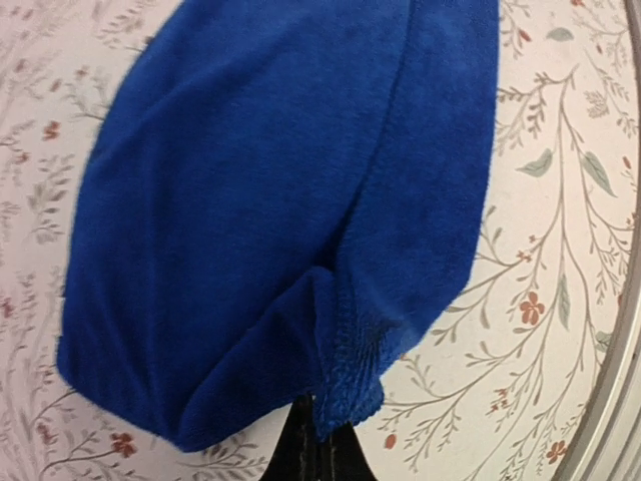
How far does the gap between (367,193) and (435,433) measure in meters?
0.124

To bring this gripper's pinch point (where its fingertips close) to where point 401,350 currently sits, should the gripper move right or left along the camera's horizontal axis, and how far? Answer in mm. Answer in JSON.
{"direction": "right", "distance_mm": 38}

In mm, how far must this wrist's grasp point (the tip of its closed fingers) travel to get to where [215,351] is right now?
74

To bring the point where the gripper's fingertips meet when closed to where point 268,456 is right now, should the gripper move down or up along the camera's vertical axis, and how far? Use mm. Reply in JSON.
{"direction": "down", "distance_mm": 60}

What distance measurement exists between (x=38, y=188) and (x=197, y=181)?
0.127m

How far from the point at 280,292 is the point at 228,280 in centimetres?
2.5

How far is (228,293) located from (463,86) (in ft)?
0.519

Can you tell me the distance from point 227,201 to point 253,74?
70 millimetres

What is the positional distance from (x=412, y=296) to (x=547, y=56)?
175mm

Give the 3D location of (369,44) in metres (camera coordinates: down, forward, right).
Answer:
(-0.105, 0.166, 0.028)

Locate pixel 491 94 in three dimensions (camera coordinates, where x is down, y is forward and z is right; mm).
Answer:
(-76, 157, 93)

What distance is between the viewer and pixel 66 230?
0.169 m

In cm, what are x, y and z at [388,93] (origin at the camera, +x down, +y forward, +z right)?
(-7.3, 16.2, 3.6)

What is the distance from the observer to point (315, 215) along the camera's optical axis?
0.156 meters

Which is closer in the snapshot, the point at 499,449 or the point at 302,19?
the point at 499,449

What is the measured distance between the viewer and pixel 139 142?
16.2 cm

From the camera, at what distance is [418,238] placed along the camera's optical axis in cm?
15.0

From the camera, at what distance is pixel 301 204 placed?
6.18 inches

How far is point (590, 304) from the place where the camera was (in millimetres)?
145

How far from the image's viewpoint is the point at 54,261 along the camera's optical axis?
167 millimetres

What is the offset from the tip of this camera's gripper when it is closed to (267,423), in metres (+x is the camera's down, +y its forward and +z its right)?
(0.041, 0.056, -0.025)

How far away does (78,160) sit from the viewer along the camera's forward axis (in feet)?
0.568

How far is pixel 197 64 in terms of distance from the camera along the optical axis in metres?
0.168
